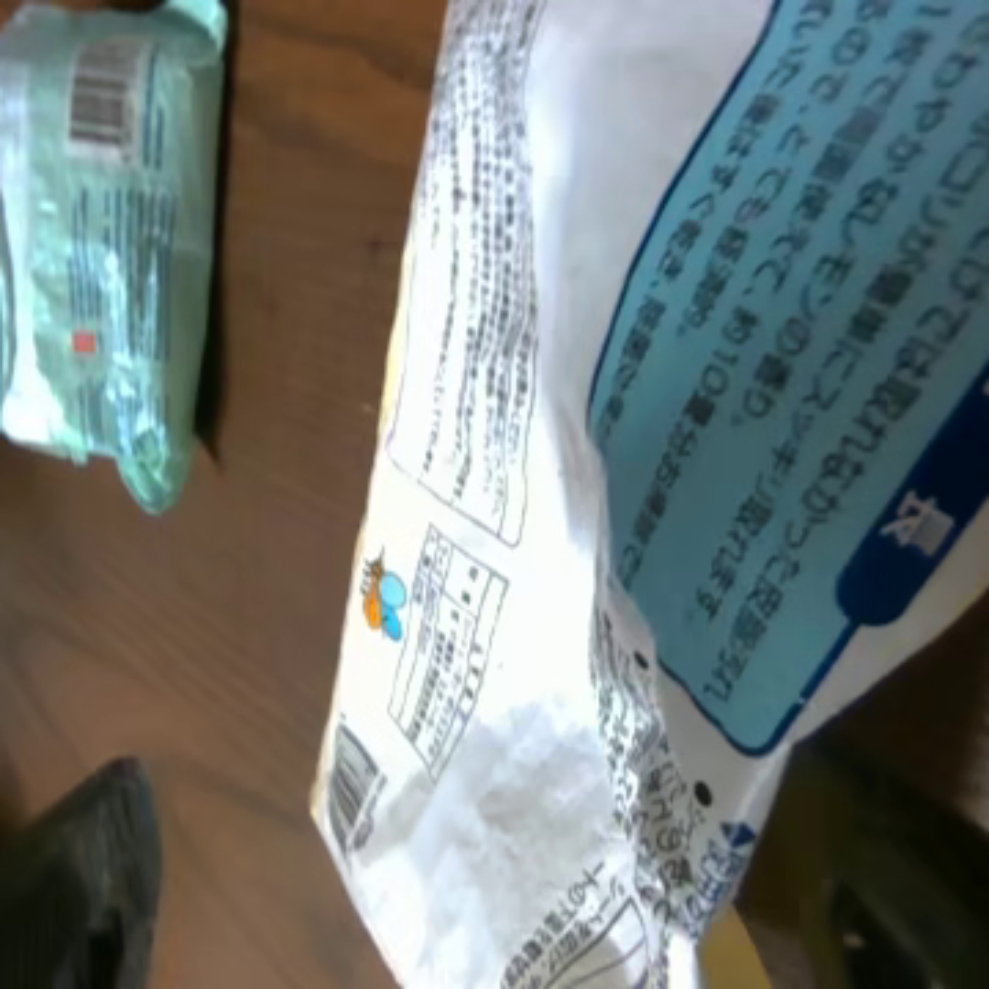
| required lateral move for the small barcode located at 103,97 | left |
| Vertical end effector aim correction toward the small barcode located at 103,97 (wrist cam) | up |
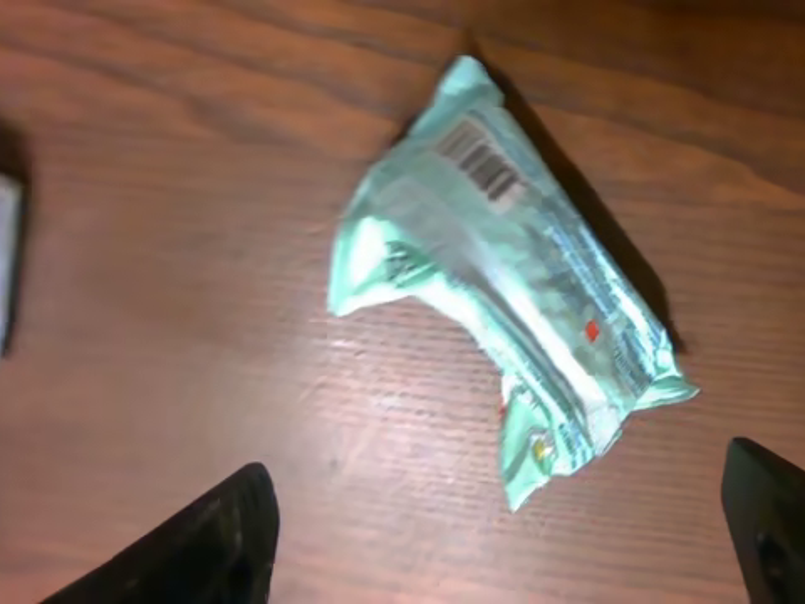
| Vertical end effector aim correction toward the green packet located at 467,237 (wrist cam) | up |
